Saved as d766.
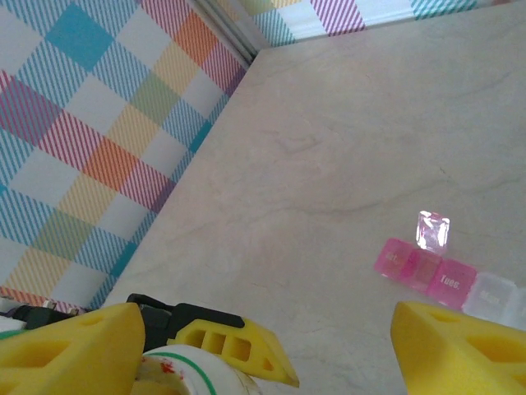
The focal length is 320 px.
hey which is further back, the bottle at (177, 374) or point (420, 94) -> Point (420, 94)
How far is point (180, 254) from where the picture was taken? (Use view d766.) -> 23.0 in
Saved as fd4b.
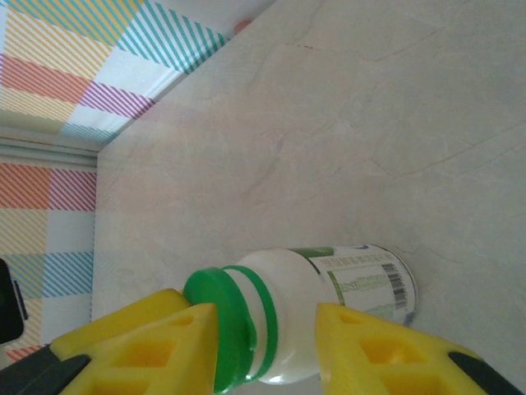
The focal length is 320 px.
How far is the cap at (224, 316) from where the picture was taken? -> 3.9 in
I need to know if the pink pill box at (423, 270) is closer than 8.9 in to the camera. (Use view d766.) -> No
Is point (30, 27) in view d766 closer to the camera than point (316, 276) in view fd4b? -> No
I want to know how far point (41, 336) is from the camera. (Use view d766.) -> 2.8 in
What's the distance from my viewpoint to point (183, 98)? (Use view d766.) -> 30.0 in
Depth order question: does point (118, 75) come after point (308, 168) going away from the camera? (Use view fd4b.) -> Yes
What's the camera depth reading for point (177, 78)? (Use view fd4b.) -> 15.4 in
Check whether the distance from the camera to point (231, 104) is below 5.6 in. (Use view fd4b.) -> No
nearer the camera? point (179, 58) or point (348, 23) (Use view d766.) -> Point (348, 23)
